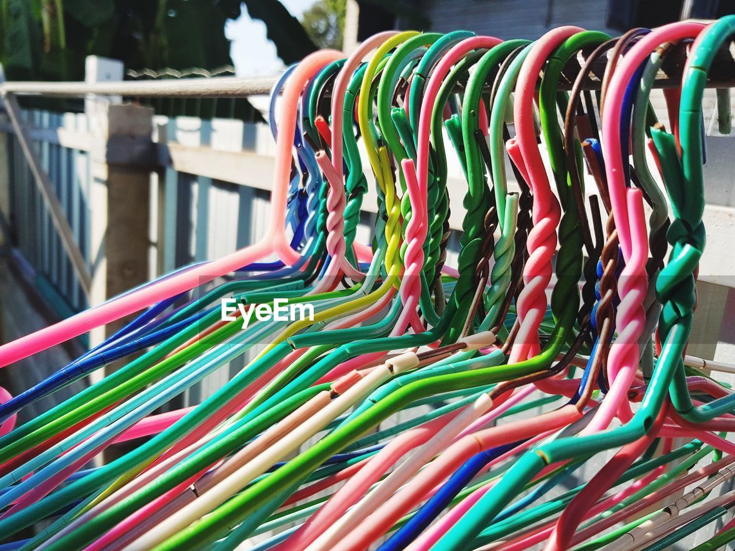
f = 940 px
Relative to the camera, the metal rod at x=140, y=87 is deeper than pixel x=483, y=294 by 57.7 cm.
Out of pixel x=630, y=118 and the wooden post at x=119, y=201, closest to the camera is pixel x=630, y=118.
The distance from the camera to pixel x=162, y=490 is 76.0 cm.
Pixel x=198, y=330 is at a depth of 92.4 cm.
The distance separating the wooden post at x=119, y=201 and pixel x=162, y=490 is roughly 140.3 cm.
